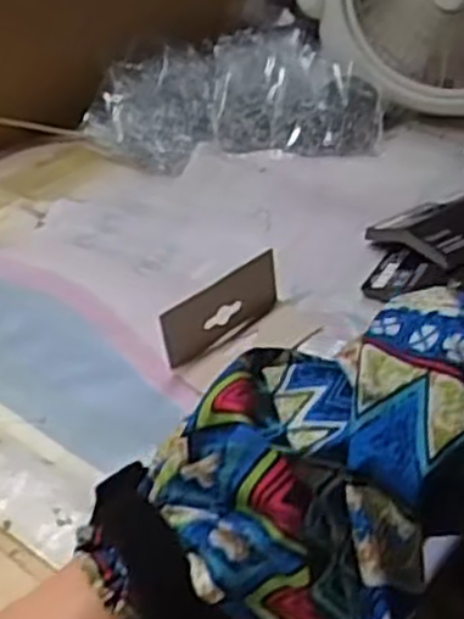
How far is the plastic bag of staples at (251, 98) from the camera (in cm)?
77.7
